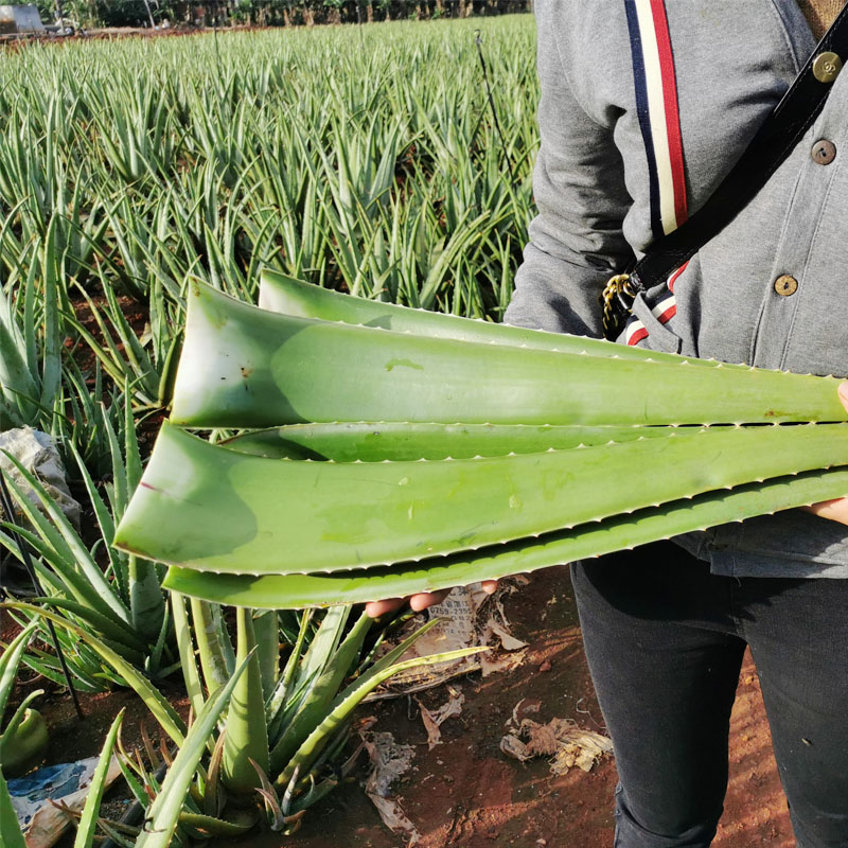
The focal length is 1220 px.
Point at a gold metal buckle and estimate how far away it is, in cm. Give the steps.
Pixel: (614, 296)
Opposite edges: (604, 329), (623, 274)
Size in the image = sqrt((623 - 604)^2 + (329 - 274)^2) = 58 px
Real size ≈ 4.5 cm
Distance from the camera = focal length * real size / size in the image = 1220 * 4.5 / 58 = 94.7 cm
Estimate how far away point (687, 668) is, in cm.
93.5
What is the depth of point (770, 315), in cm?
79.8
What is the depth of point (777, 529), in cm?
82.9
